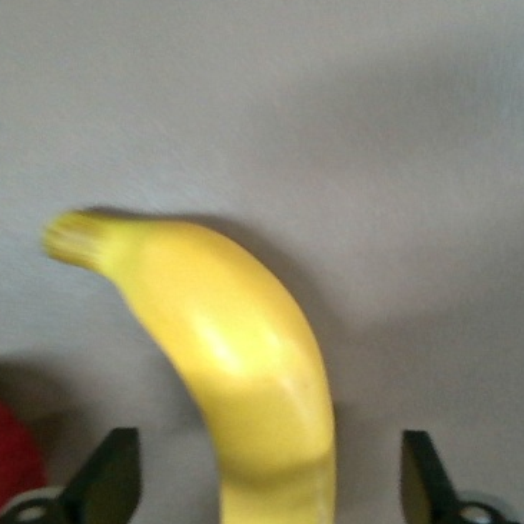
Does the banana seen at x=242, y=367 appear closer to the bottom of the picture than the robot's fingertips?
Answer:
no
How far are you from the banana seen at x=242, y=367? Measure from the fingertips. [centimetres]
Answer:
3.6
